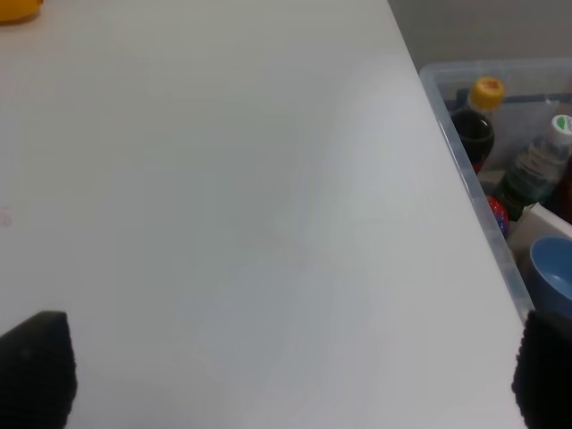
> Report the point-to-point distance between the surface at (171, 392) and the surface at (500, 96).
16.4 inches
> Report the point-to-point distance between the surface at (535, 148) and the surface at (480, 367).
14.2 inches
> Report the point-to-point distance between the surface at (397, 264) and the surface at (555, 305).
9.7 inches
